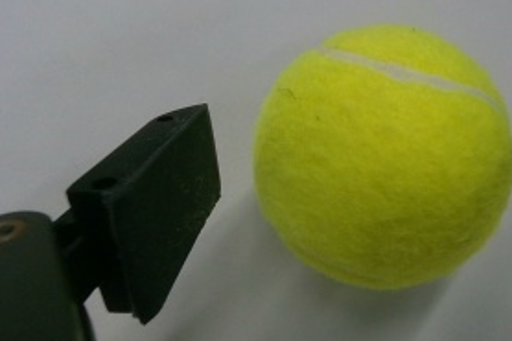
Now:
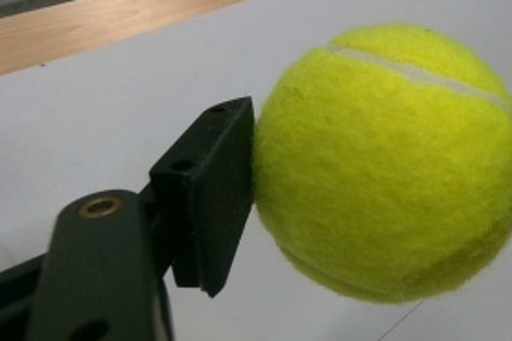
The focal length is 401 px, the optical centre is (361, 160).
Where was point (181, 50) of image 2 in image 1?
out of view
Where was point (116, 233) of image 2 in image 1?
on the gripper
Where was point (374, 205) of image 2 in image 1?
moved
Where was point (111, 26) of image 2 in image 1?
out of view
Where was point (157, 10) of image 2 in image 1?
out of view
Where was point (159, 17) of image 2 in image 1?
out of view
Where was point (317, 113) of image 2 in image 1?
moved
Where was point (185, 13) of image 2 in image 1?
out of view
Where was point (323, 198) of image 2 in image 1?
moved
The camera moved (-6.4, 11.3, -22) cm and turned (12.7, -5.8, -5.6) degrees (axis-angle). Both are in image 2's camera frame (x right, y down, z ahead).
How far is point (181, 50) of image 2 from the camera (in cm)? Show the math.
Same point in image 1: out of view, so can't triangulate
Depth by eye: about 32.6 cm
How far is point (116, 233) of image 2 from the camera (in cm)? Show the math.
Same point in image 1: it moves with the camera, so can't triangulate
Depth by eye: about 6.1 cm
